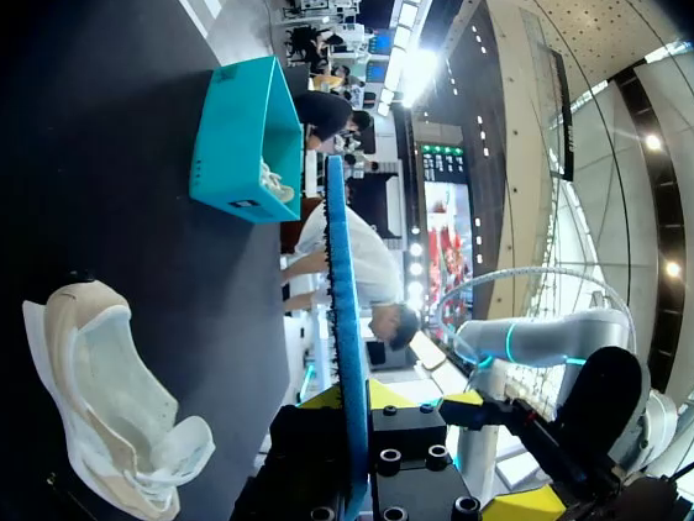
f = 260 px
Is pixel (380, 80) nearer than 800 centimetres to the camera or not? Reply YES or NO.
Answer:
YES
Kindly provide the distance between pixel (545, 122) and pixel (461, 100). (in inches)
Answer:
106.8 inches
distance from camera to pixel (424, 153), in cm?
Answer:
639.2 centimetres
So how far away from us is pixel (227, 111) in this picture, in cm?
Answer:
38.8 centimetres
